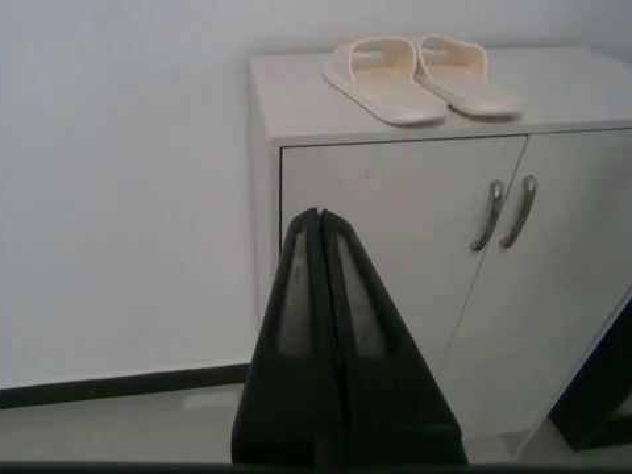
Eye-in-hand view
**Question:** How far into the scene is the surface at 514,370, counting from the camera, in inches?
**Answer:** Approx. 24.4 in.

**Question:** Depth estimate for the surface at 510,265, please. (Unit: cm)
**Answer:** Approx. 47.5 cm.

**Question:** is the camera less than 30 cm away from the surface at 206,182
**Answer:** No.

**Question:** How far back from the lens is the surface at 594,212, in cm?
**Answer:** Approx. 45.7 cm.

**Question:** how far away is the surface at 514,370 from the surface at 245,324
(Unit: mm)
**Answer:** Approx. 441 mm.

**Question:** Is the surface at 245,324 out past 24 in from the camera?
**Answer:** Yes.

